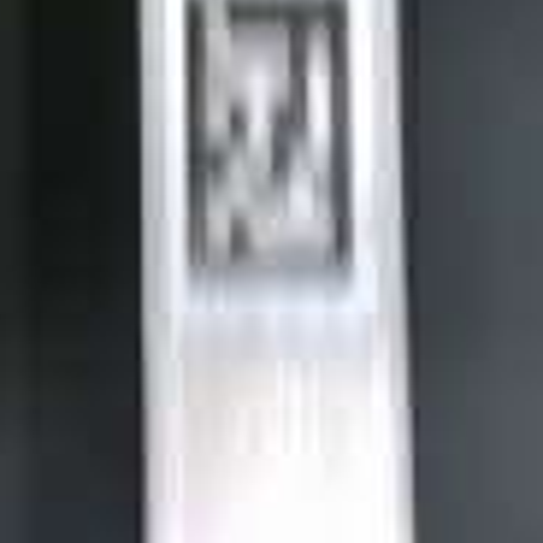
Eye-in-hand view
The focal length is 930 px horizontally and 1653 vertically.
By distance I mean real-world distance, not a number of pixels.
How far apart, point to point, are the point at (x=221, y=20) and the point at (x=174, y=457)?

2.9 cm

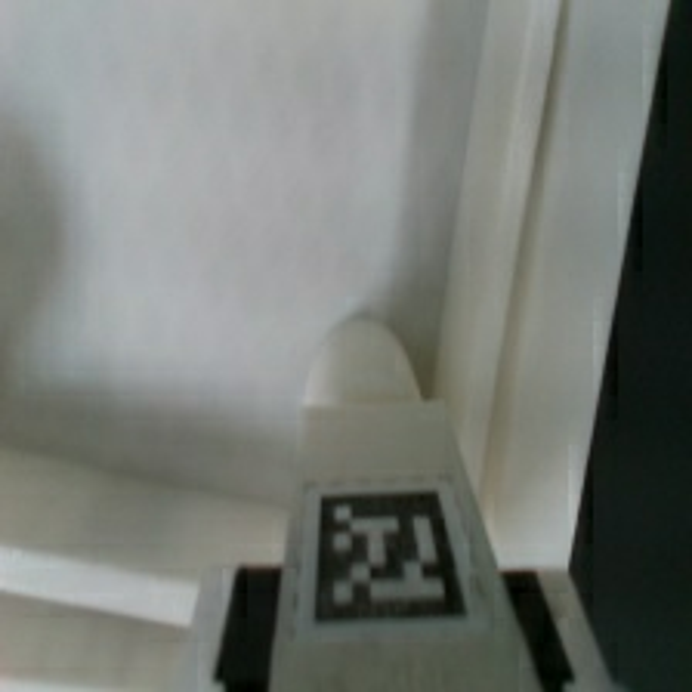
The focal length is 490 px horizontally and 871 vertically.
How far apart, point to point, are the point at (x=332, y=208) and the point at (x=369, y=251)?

1.2 cm

